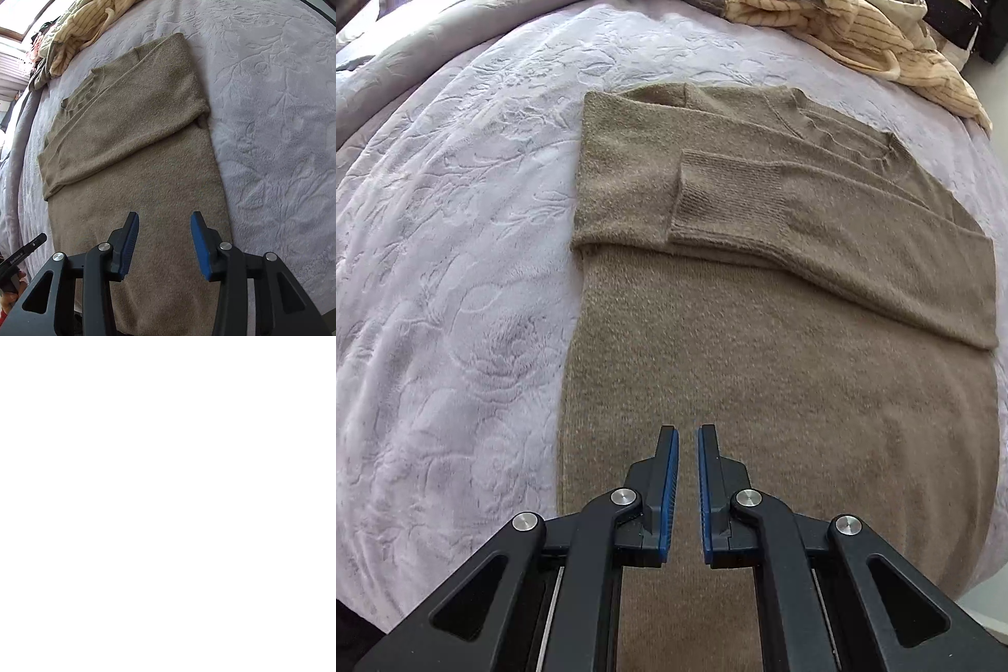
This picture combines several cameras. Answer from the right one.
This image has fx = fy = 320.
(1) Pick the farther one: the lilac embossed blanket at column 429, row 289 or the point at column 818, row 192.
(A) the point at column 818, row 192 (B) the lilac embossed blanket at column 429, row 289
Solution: A
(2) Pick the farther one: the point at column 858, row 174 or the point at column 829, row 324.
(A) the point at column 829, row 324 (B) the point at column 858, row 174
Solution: B
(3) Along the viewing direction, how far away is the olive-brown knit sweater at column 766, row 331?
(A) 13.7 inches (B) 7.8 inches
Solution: B
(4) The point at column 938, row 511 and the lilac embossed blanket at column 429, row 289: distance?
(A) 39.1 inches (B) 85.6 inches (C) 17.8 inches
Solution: C
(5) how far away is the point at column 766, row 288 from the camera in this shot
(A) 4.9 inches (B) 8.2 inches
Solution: B
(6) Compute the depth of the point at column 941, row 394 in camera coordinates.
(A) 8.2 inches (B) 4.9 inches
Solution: A
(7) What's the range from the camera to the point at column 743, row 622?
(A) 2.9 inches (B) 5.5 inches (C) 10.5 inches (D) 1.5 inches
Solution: B
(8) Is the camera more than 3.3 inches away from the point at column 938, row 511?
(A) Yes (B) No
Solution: A
